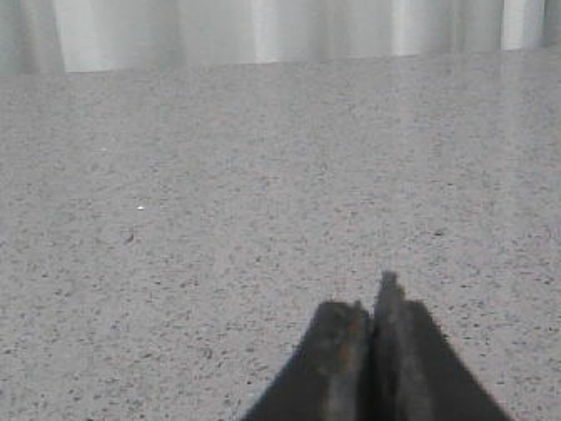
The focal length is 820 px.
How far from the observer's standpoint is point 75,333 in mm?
420

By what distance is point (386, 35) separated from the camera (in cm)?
77.0

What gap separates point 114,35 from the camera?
76.2 centimetres

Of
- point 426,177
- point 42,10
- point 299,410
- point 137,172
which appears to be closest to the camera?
point 299,410

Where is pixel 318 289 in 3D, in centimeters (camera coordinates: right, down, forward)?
(2.0, 4.2, 43.3)

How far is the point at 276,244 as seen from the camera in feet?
1.567

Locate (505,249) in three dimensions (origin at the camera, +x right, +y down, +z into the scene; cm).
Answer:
(12.6, 2.2, 45.2)

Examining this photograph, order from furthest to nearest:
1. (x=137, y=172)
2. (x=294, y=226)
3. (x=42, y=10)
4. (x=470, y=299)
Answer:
1. (x=42, y=10)
2. (x=137, y=172)
3. (x=294, y=226)
4. (x=470, y=299)

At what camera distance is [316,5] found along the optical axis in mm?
763

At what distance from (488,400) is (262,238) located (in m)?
0.396

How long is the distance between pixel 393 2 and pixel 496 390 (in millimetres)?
484

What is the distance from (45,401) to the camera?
37.7 centimetres

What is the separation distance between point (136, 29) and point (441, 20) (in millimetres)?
286

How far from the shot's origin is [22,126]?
2.187ft

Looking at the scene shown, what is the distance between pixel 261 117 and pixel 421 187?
0.577ft

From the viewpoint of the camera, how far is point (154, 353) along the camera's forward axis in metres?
0.399

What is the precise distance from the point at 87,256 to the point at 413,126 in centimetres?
26.6

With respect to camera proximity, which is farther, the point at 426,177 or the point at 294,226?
the point at 426,177

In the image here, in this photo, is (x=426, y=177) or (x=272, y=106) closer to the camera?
(x=426, y=177)

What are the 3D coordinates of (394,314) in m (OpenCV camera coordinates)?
(0.016, 0.014, 0.112)

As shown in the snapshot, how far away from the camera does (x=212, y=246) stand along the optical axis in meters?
0.482

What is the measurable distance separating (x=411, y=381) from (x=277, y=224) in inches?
15.92
